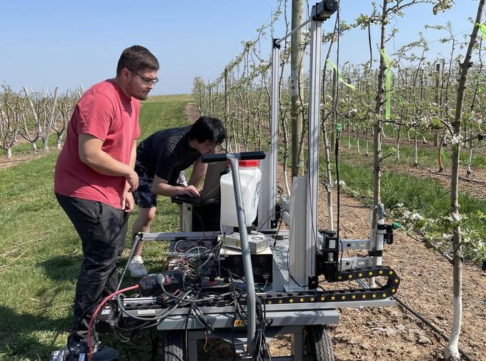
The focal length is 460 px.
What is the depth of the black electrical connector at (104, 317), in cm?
218.4
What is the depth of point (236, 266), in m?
2.615
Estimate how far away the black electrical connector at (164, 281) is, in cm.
236.1
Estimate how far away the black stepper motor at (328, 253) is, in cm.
228.3
